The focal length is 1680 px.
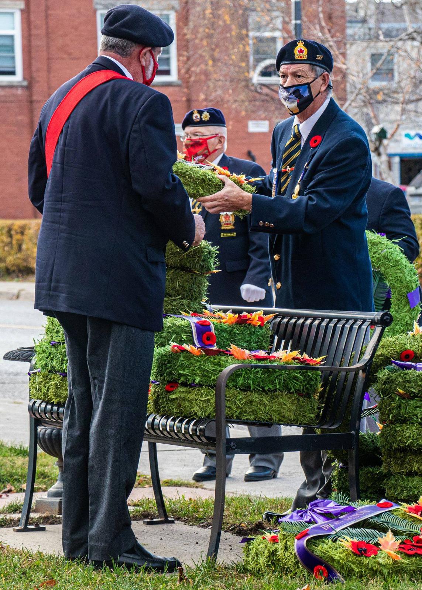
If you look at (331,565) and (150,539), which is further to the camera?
(150,539)

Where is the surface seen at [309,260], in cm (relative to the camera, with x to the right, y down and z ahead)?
(51, -18, 868)

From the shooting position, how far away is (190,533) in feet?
28.2

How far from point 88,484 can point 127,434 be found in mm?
382

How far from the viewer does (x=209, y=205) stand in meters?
8.18

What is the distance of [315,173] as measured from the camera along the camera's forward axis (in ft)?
28.3

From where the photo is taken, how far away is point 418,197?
42.8m

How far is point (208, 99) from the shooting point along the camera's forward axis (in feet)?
150

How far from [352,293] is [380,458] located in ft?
2.95

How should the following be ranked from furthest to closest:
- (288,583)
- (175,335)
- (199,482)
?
(199,482) → (175,335) → (288,583)

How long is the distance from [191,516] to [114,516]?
250 cm

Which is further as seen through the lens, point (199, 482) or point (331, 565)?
point (199, 482)

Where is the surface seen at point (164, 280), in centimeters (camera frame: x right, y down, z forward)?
(-20, -6, 712)

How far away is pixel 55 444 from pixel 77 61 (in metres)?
39.2

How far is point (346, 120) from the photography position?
8.79 m

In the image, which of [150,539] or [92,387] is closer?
[92,387]

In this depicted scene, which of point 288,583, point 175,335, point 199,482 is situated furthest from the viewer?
point 199,482

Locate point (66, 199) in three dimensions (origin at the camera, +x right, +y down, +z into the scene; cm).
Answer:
(-59, -39, 681)

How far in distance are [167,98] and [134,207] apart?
50 centimetres

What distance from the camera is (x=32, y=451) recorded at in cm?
876

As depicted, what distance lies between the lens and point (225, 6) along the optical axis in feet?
134

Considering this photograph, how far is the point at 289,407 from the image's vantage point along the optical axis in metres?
7.30

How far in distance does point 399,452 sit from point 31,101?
4103cm
